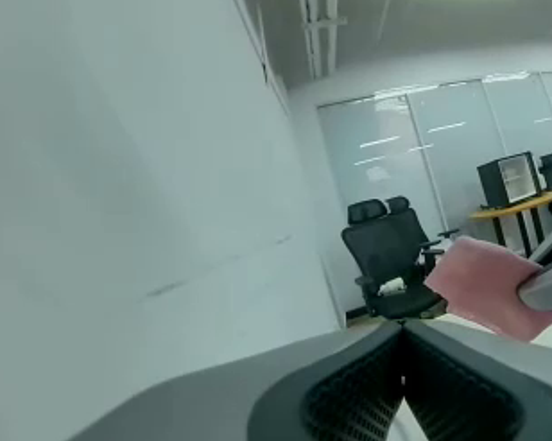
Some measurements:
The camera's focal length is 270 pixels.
Can you see whether the surface at column 287, row 192 or the surface at column 475, row 34 is farther from the camera?
A. the surface at column 475, row 34 B. the surface at column 287, row 192
A.
The surface at column 310, row 190 — depth?
A. 9.3 feet B. 3.2 feet C. 5.4 feet D. 1.9 feet
A.
how far away is the surface at column 361, row 144 from the camera in this shot
A. 39.4 feet B. 19.0 feet C. 82.0 feet D. 9.1 feet
D.
depth of the surface at column 429, row 178
A. 14.1 feet B. 5.2 feet C. 8.6 feet D. 3.2 feet
C.
